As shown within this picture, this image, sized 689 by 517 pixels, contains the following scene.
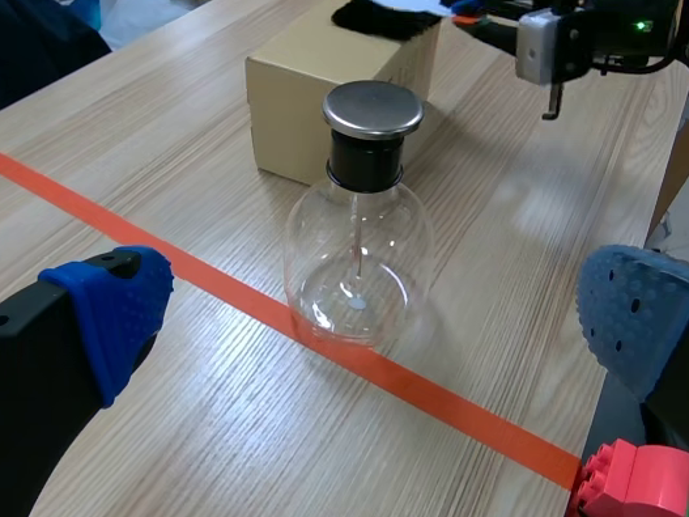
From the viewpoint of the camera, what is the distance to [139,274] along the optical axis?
0.322 feet

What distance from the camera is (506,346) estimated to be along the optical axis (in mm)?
336

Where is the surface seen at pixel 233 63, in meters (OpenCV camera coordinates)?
(-0.126, -0.221, 0.574)

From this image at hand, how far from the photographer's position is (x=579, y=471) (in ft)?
0.937

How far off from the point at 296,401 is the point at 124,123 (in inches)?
13.44

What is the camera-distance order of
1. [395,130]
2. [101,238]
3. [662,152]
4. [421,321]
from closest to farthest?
[395,130], [421,321], [101,238], [662,152]

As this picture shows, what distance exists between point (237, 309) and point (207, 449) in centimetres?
9.7

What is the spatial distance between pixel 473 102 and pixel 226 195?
0.272 m

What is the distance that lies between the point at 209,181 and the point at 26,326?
1.248 feet

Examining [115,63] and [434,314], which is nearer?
[434,314]

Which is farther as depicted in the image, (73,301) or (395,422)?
(395,422)

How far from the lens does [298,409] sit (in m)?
0.305

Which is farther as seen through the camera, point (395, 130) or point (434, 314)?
point (434, 314)

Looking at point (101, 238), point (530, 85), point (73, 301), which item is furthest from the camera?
point (530, 85)

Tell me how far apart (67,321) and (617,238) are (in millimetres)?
409

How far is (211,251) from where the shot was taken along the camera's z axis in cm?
38.7

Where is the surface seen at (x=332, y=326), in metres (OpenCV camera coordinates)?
(-0.008, 0.045, 0.342)

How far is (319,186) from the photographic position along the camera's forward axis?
29.5cm

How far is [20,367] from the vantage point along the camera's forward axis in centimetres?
7.2

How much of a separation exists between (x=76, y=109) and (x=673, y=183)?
2.815 ft

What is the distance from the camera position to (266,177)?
44.3 cm

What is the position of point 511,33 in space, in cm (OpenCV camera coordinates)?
(12.1, -16.3, 36.9)

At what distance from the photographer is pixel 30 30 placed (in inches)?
22.35
